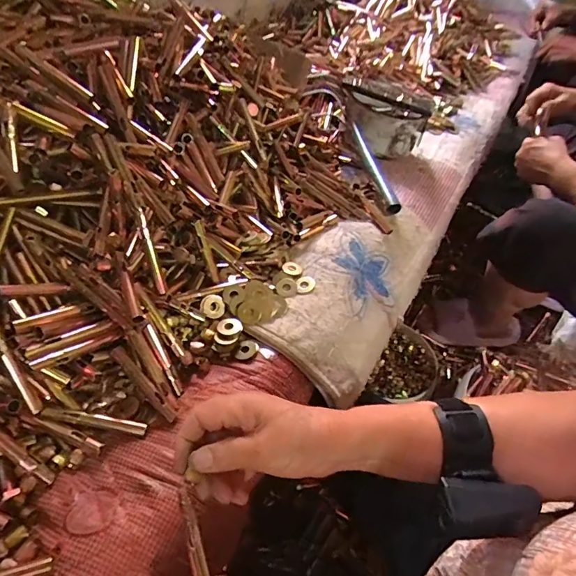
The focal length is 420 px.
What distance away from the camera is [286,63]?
820 mm

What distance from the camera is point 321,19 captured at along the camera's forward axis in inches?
41.53

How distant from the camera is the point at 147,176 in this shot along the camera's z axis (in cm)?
42.2

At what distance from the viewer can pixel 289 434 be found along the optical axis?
0.29 metres

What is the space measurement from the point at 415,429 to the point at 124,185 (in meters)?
0.33

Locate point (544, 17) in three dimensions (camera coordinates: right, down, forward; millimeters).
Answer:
(756, -797, 1240)

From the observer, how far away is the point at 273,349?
1.438ft

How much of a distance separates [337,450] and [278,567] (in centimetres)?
39.4

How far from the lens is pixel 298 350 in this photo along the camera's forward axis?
43.9 cm

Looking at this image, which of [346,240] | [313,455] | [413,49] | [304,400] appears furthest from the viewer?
[413,49]

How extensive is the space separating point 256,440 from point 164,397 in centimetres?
13.0

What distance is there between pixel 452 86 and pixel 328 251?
2.425ft

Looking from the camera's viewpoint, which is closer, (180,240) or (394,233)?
(180,240)

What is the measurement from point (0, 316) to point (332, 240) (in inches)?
14.65

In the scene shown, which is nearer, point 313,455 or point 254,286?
point 313,455

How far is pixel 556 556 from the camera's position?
0.24 meters

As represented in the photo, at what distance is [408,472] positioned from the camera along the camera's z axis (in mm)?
316

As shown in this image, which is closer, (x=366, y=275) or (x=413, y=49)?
(x=366, y=275)

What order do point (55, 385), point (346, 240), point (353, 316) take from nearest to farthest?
1. point (55, 385)
2. point (353, 316)
3. point (346, 240)

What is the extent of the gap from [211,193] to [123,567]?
357 mm

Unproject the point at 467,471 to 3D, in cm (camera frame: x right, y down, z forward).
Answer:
(12.8, 13.0, 30.0)

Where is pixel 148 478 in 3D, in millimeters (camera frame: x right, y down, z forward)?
(-112, 153, 339)

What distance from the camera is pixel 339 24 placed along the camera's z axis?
3.396 feet
